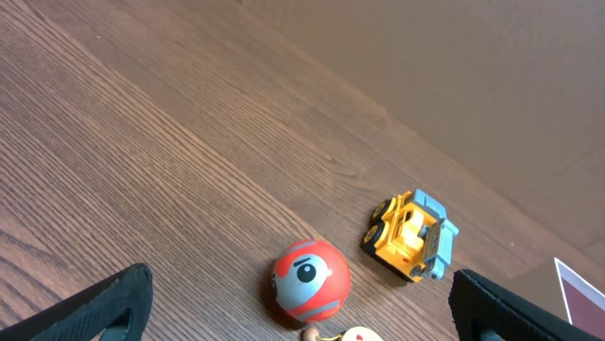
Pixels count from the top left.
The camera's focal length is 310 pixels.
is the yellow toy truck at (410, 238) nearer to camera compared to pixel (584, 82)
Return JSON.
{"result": true}

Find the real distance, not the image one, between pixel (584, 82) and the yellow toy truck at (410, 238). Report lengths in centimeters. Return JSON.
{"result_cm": 41}

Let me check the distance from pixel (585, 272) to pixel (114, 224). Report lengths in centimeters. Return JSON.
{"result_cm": 70}

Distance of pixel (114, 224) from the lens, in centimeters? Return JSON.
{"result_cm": 22}

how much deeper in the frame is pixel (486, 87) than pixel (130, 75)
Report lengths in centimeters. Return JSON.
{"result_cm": 17}

